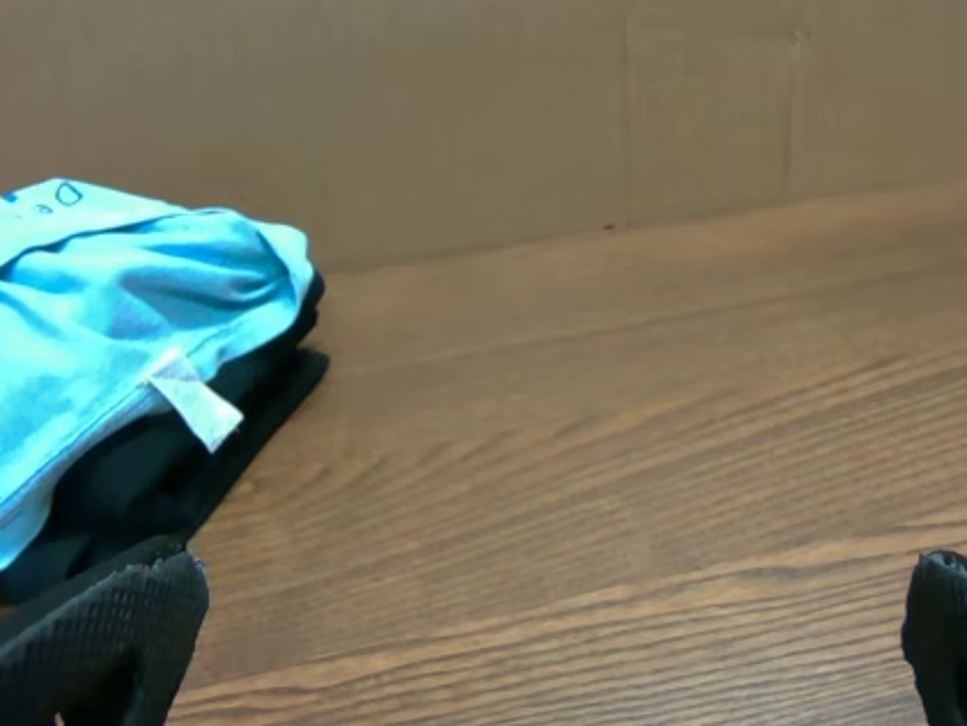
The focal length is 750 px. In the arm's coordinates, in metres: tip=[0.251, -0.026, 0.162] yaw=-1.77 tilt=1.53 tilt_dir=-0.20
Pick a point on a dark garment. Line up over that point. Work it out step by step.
Dark garment: pixel (148, 483)
Where the gripper would land: below the picture
Gap right in the picture ≈ -0.187 m
Gap up in the picture ≈ 0.184 m
Picture right, in the arm's axes = (cos(yaw), sin(yaw)) = (cos(-1.77), sin(-1.77)) = (-0.198, -0.980)
Picture up, in the arm's axes = (-sin(yaw), cos(yaw)) = (0.980, -0.198)
Move = gap right · picture right + gap up · picture up = -0.187 · (-0.198, -0.980) + 0.184 · (0.980, -0.198) = (0.217, 0.147) m
New position = tip + move = (0.251, -0.026) + (0.217, 0.147) = (0.468, 0.121) m
Distance to move = √(0.217² + 0.147²) = 0.262 m
Already lined up (within 0.02 m)? 0.262 ≥ 0.02, so no
